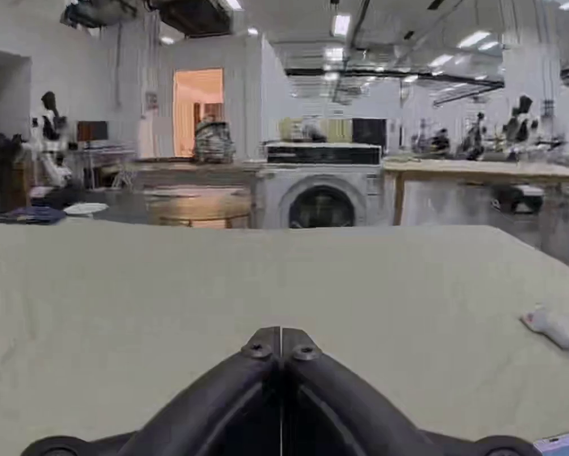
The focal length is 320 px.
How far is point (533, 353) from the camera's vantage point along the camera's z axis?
15.64 inches

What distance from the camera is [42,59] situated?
12.549ft

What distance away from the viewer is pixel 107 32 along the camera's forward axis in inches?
204.66

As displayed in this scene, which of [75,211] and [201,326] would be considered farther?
[75,211]

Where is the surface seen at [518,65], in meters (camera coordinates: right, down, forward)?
(4.703, -3.058, 4.725)

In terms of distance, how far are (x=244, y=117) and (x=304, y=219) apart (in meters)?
5.197

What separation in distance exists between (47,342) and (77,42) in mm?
6456

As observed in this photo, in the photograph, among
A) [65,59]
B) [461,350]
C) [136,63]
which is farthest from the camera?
[136,63]

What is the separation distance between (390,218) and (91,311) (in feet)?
4.866

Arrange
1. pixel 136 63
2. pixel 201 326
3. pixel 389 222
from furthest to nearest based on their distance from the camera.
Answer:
1. pixel 136 63
2. pixel 389 222
3. pixel 201 326

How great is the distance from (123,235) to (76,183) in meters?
3.345

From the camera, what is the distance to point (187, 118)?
660.0 centimetres

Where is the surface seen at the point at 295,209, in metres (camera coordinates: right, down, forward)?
(0.059, -0.098, 1.672)

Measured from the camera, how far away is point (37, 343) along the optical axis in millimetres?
429

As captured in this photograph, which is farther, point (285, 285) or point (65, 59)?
point (65, 59)

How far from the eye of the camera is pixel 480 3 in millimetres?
5250

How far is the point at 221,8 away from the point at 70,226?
232.32 inches

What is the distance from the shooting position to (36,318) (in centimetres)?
49.5

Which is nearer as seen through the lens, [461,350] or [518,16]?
[461,350]

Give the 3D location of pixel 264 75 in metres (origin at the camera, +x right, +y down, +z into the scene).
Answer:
(-0.434, -3.243, 6.333)

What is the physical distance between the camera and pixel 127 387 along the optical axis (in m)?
0.387

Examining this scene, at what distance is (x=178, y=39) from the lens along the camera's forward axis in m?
5.979

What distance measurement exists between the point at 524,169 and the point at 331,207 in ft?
3.996
